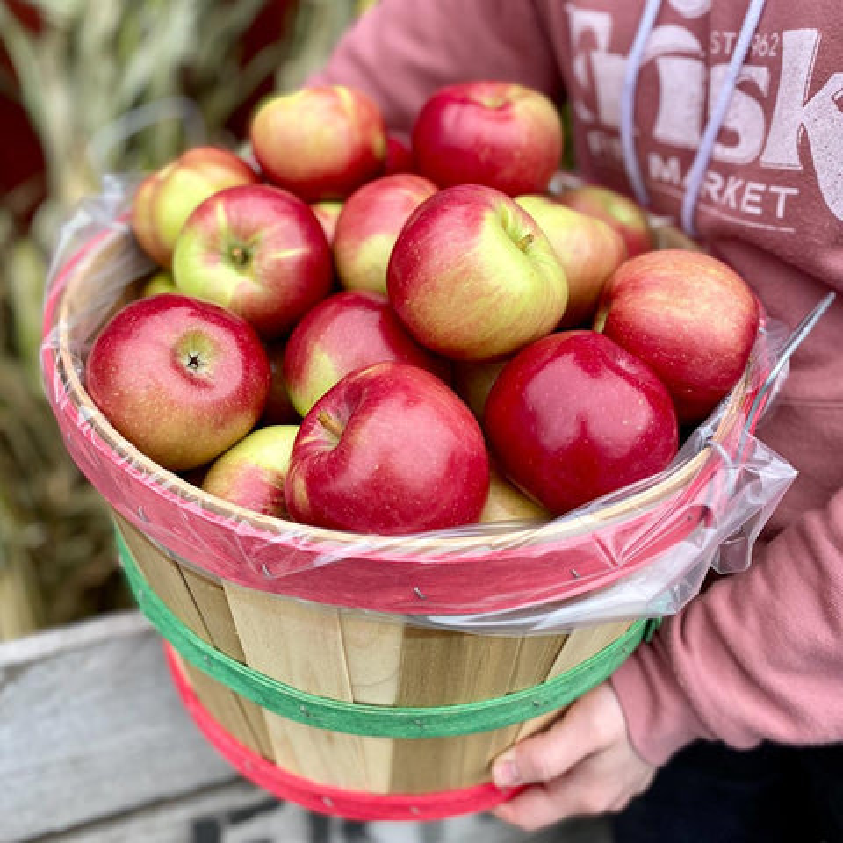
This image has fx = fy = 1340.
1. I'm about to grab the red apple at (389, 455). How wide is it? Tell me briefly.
Roughly 8.2 centimeters.
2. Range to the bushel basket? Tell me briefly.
Close to 55.5 centimeters.
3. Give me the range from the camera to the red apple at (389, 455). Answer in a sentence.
I'd estimate 55.7 centimeters.
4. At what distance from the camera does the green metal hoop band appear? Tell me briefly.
Roughly 61.7 centimeters from the viewpoint.
